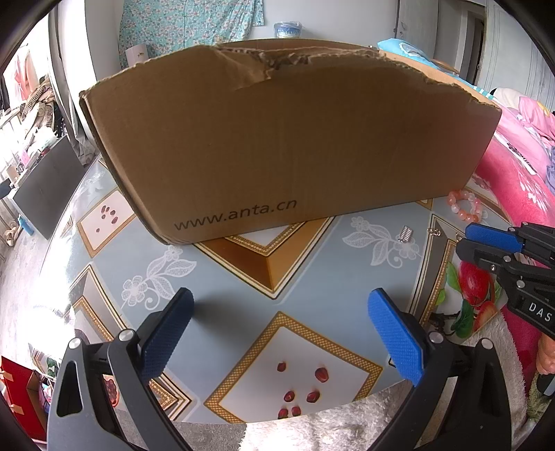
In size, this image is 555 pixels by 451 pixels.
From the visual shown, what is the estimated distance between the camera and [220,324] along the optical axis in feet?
0.346

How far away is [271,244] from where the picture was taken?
0.448 feet

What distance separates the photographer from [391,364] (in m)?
0.088

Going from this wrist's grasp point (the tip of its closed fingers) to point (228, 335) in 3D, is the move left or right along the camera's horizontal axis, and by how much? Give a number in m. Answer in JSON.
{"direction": "left", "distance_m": 0.026}

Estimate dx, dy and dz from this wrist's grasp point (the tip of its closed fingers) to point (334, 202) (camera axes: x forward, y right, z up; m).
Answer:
(0.005, 0.038, 0.056)

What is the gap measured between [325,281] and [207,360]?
0.080 meters

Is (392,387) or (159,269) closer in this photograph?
(392,387)

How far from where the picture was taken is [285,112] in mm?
79

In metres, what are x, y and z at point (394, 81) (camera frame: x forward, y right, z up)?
(0.069, 0.055, 0.071)

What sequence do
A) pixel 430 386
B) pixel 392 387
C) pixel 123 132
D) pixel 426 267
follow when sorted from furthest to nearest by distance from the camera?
1. pixel 426 267
2. pixel 392 387
3. pixel 123 132
4. pixel 430 386

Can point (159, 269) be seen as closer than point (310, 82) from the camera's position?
No

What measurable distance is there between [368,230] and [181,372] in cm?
14.8

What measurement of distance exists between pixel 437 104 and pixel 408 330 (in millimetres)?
122

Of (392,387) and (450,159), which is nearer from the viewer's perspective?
(392,387)

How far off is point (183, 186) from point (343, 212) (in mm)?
106

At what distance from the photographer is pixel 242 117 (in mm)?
77

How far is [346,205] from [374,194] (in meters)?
0.023

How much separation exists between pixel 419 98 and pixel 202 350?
178 millimetres

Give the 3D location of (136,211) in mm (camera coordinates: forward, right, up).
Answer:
(101, -80, 13)

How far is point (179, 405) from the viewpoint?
0.075 metres

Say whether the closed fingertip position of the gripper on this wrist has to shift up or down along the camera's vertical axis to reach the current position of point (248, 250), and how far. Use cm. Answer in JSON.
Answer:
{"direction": "up", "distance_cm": 2.4}

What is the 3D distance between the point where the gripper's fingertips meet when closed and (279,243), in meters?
0.030

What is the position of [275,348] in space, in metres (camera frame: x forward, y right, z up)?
(0.098, -0.001, -0.058)

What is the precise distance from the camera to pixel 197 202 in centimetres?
10.9

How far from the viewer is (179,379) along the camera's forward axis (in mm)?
85

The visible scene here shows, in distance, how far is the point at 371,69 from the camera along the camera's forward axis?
65mm

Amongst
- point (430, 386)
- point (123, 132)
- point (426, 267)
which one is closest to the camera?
point (430, 386)
